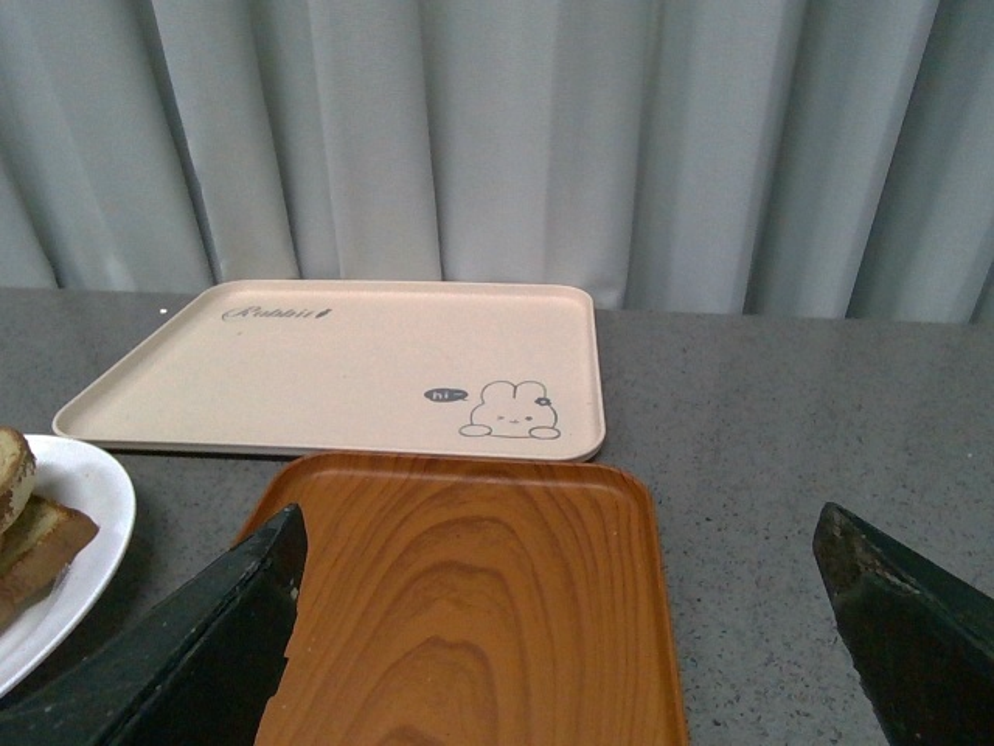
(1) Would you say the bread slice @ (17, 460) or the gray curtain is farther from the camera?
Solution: the gray curtain
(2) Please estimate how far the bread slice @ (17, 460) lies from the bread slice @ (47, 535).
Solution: 0.039 m
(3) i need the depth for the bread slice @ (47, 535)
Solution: 0.297 m
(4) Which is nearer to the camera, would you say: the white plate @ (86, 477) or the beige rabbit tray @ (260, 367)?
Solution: the white plate
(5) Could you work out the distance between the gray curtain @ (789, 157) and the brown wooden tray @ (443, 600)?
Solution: 0.490 m
